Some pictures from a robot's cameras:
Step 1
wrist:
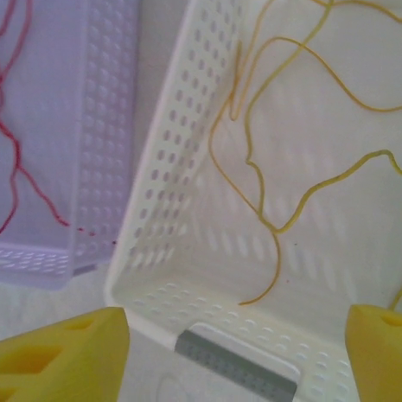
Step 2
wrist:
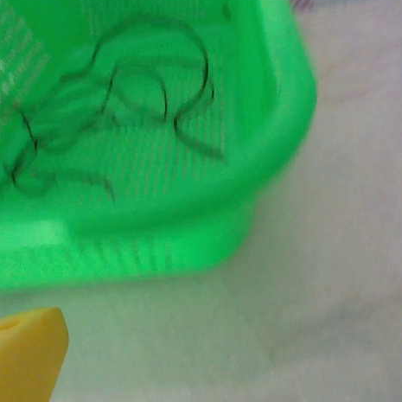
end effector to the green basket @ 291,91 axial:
5.8 centimeters.
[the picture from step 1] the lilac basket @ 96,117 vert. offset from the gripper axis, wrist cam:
0.7 centimeters up.
